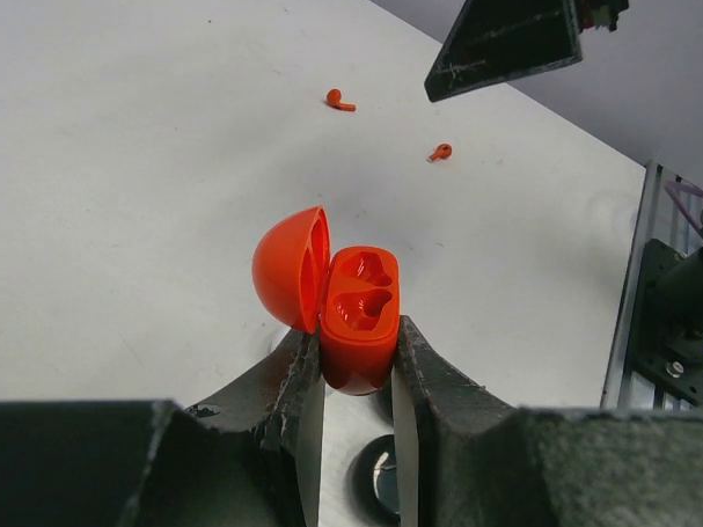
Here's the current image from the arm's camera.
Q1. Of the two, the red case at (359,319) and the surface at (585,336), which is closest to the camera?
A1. The red case at (359,319)

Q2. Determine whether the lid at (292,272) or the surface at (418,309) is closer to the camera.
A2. The lid at (292,272)

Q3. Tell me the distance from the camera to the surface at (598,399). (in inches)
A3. 13.2 inches

